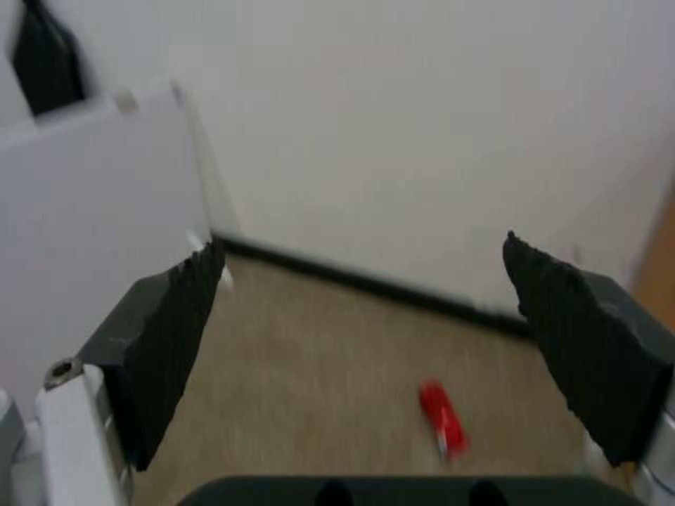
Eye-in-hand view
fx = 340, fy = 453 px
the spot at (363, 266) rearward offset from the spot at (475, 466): 10in
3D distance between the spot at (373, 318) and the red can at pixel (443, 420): 11in
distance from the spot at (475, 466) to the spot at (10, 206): 35in
